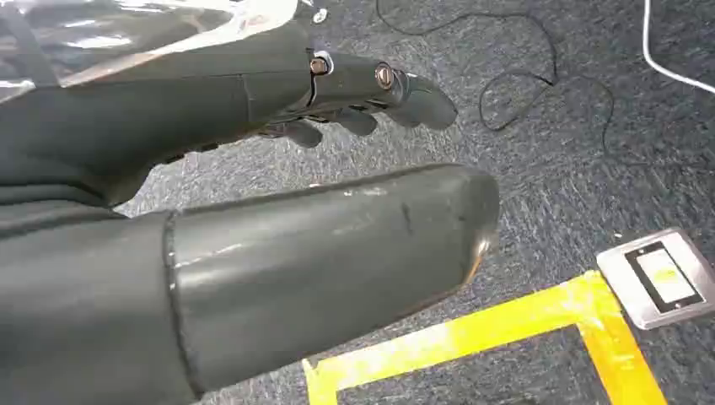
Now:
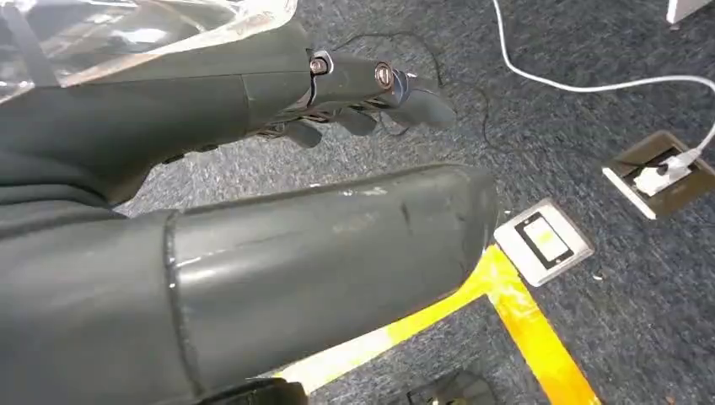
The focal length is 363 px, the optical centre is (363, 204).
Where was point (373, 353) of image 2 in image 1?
[434, 360]
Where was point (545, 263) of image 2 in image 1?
[659, 304]
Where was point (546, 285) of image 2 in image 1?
[657, 331]
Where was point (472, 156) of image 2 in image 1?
[582, 164]
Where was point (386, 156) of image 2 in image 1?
[479, 151]
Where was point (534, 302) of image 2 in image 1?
[638, 347]
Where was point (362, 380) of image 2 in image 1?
[418, 385]
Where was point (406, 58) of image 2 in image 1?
[519, 44]
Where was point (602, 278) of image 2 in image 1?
out of view
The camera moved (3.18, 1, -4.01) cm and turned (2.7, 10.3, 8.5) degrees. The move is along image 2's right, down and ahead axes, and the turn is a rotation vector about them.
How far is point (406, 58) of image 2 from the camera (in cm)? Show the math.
Same point in image 1: (519, 44)
Lens distortion: small
Without the rotation = (519, 44) rotated by (-2.7, -10.3, -8.5) degrees = (423, 57)
Shift in x = 423 - 406 = 17 px
Pixels from centre = 423 - 363 = 60 px
Depth = (focal length · move right - pixels from centre · move ahead) / shift = (363 · 3.18 - 60 · (-4.01)) / 17 = (1154.34 - (-240.6)) / 17 = 1394.94 / 17 = 82.1 cm
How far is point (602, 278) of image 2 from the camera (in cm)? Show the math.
Same point in image 1: out of view, so can't triangulate
Estimated depth ≈ 55.7 cm
